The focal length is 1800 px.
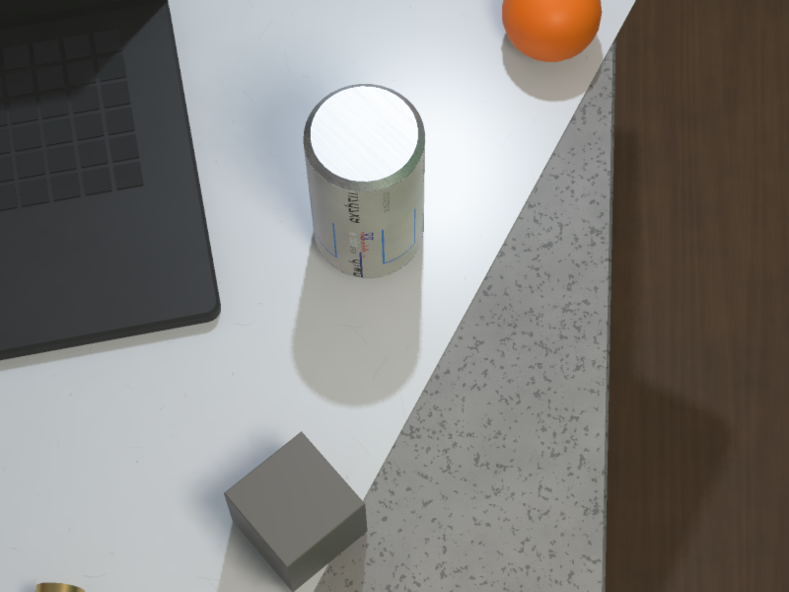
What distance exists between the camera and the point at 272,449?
102.7 cm

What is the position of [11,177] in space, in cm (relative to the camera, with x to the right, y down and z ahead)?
(-23.0, -7.1, 108.3)

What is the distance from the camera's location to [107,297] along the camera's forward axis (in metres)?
1.052

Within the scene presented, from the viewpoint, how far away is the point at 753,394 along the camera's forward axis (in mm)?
1709

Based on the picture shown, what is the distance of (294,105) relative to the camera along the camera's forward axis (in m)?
1.116

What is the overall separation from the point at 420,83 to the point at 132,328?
0.238 meters

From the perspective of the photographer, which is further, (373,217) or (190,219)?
(190,219)

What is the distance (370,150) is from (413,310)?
0.430 feet

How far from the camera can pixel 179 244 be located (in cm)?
106.6

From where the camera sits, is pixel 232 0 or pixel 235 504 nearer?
pixel 235 504

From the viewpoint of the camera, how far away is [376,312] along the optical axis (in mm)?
1060

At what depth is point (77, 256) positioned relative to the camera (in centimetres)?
106.3

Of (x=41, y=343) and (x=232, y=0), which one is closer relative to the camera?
(x=41, y=343)

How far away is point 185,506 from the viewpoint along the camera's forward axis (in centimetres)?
101.4

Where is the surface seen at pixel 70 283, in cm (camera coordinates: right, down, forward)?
(-19.0, -0.7, 105.6)

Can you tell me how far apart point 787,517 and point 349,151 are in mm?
845

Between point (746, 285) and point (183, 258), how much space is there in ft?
2.738
